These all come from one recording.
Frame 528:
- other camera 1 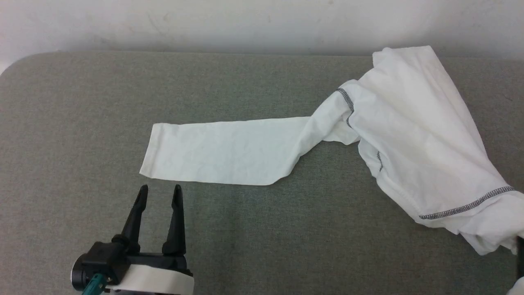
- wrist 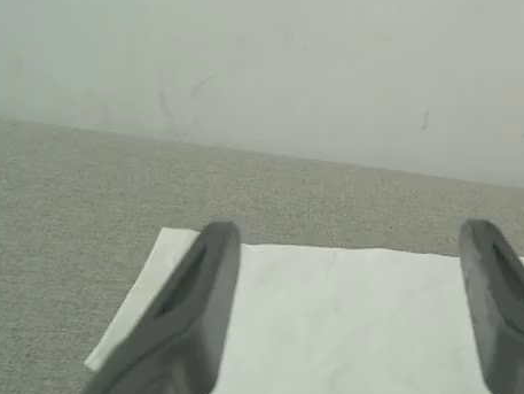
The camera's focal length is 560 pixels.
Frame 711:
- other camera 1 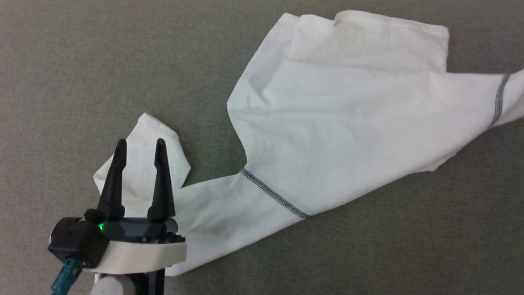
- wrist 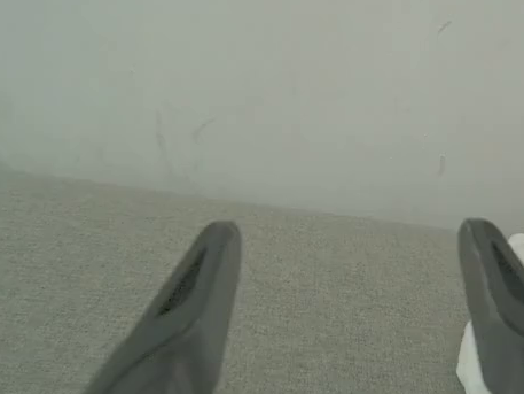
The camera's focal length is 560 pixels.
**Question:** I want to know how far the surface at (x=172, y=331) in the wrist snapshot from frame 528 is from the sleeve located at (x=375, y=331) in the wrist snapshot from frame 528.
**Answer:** Approximately 7.6 in.

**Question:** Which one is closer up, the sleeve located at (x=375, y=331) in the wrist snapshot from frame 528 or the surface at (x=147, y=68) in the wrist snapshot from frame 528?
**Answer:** That would be the sleeve located at (x=375, y=331) in the wrist snapshot from frame 528.

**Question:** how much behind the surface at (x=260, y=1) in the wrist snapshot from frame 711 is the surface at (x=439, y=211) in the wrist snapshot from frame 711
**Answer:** Something like 3.0 in.

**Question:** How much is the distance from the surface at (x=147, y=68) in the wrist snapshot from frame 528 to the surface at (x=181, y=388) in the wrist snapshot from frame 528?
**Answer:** Around 19.8 in.

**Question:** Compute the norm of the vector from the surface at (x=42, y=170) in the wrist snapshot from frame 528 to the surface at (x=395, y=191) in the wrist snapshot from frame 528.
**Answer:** Around 9.0 in, point to point.

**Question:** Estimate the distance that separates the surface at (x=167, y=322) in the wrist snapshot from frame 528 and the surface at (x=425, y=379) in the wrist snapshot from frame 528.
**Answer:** I get 7.2 in.

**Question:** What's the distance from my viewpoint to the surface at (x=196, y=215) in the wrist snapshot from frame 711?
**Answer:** The depth is 15.2 in.

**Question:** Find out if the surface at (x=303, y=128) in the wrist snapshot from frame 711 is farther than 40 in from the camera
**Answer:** no

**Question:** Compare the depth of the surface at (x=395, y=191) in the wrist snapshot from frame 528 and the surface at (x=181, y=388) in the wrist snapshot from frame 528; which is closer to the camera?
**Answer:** The surface at (x=181, y=388) in the wrist snapshot from frame 528 is closest.

